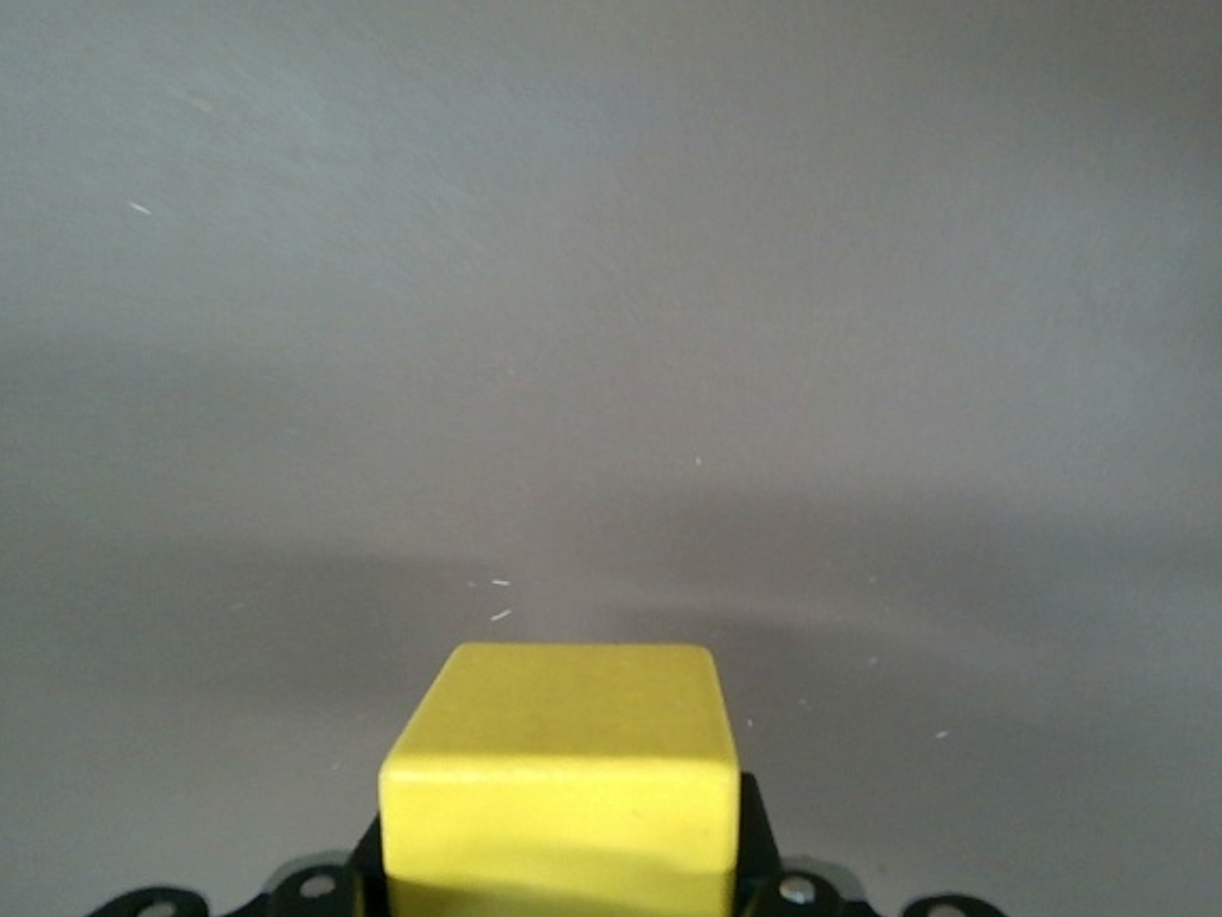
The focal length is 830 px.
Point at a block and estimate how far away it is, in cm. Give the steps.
Position in the image: (560, 779)
Edges: (383, 834), (735, 834)
Span in pixels = 735 - 383 = 352 px
True span ≈ 5.1 cm
Distance = focal length × true span / span in pixels = 830 × 5.1 / 352 = 12.0 cm
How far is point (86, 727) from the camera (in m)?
0.272
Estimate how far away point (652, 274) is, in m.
0.240
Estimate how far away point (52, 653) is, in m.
0.266
